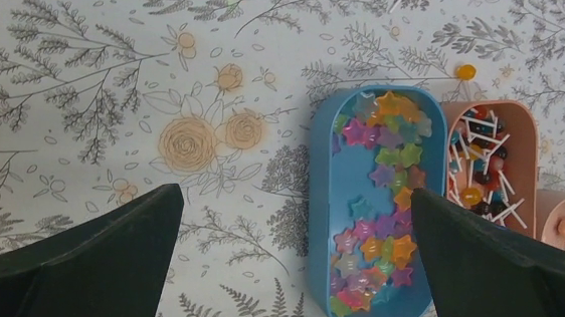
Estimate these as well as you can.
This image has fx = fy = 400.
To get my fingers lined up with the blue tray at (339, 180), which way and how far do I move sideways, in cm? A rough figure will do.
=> right by 3 centimeters
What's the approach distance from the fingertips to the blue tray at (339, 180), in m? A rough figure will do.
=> roughly 0.10 meters
